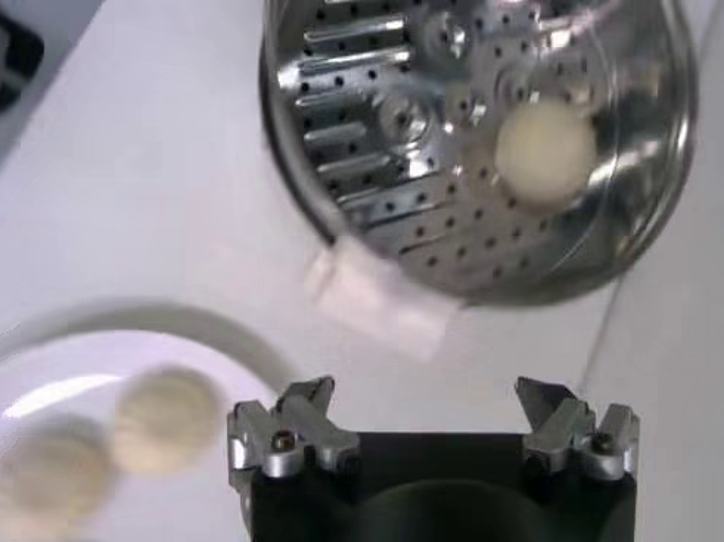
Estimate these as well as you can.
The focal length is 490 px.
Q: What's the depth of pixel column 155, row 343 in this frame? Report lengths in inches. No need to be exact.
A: Around 17 in.
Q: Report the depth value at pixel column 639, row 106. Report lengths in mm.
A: Around 348 mm.
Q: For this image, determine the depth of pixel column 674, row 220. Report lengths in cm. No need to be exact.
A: Around 57 cm.
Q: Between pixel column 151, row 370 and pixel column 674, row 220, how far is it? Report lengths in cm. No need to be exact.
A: Around 60 cm.
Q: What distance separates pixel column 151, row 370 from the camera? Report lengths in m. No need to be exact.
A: Around 0.43 m.
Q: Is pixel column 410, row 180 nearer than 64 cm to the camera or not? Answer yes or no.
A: Yes.
